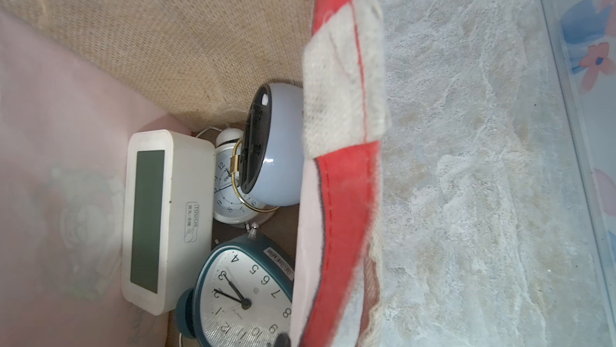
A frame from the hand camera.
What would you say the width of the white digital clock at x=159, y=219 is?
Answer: 8 cm
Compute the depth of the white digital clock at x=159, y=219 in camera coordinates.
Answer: 23 cm
